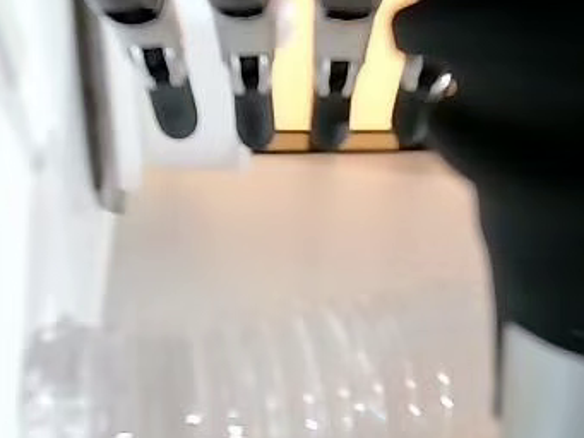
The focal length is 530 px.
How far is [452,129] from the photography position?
0.07 m

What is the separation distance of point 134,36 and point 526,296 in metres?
0.11

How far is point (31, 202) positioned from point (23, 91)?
3.3cm

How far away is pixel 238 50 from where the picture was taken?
0.531 feet

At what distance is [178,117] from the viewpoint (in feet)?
0.59

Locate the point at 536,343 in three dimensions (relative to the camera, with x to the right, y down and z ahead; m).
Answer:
(0.034, 0.017, 0.070)

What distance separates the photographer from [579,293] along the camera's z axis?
0.06 metres

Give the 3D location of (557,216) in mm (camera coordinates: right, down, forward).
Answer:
(30, 0, 61)

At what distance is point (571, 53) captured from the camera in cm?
5.4

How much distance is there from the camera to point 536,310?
68mm

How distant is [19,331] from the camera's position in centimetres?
14.2

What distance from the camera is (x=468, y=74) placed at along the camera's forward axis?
0.06 metres

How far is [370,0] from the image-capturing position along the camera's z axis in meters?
0.13

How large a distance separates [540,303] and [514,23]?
0.03m

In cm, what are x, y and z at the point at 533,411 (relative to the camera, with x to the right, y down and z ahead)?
(3.6, 2.8, 7.5)

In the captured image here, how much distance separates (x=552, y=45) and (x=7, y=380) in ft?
0.44
